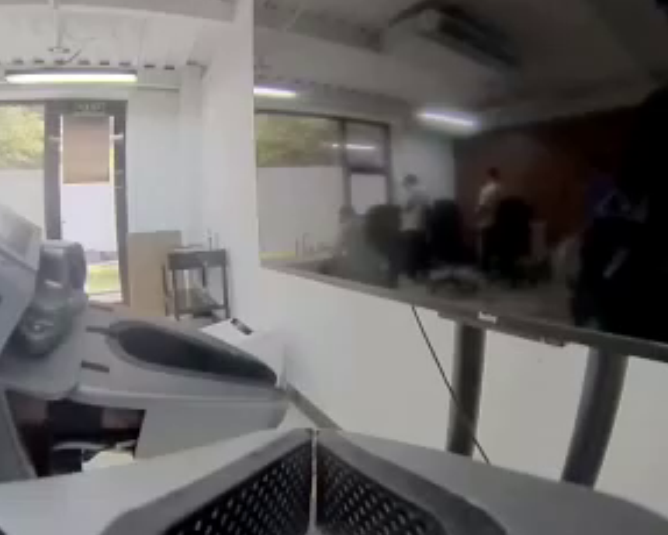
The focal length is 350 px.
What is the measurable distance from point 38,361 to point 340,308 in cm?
158.0

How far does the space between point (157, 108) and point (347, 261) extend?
13.410 feet

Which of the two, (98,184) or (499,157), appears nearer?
(499,157)

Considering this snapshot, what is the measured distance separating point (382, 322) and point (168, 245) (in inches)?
121.45

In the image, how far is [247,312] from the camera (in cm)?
271.8

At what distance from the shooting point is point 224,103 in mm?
2807

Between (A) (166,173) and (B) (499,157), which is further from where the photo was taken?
(A) (166,173)

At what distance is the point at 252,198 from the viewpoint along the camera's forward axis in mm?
2463

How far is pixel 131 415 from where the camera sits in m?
0.12

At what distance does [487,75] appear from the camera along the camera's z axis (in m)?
0.30

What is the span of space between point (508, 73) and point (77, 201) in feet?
14.48

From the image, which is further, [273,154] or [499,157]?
[273,154]

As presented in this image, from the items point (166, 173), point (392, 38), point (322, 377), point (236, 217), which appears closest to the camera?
point (392, 38)

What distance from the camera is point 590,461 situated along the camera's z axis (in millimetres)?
366

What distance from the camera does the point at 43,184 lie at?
3200mm

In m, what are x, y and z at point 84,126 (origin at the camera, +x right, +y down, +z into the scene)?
(-2.851, -1.591, 3.307)

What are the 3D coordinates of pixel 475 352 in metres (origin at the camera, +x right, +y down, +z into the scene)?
(0.223, 0.135, 0.531)

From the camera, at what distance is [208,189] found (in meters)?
3.35

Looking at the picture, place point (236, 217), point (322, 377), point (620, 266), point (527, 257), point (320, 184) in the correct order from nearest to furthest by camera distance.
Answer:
point (620, 266) < point (527, 257) < point (320, 184) < point (322, 377) < point (236, 217)

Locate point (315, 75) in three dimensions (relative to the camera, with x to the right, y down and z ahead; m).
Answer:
(-0.031, -0.338, 0.567)

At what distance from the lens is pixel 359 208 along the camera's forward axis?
0.50 m

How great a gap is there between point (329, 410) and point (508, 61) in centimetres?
186.2

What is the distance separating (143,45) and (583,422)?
418.6 cm
